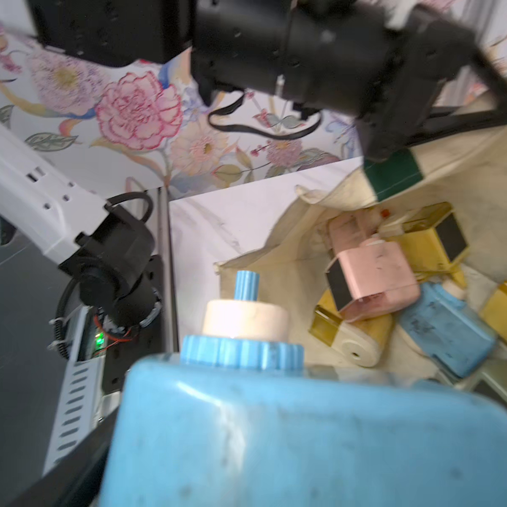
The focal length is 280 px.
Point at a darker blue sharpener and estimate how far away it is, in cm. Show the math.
Location: (448, 330)
Opposite edges: (423, 352), (467, 307)
Size in pixels = √((467 − 423)² + (352 − 307)²) = 63 px
Real size ≈ 6.4 cm
Depth = focal length × real size ÷ size in pixels = 280 × 6.4 ÷ 63 = 28.4 cm
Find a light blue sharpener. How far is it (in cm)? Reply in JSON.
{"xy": [298, 439], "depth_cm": 5.2}
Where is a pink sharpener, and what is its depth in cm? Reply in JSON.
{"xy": [373, 277], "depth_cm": 28.9}
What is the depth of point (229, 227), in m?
0.539
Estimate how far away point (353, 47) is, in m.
0.155
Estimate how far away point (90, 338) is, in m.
0.390
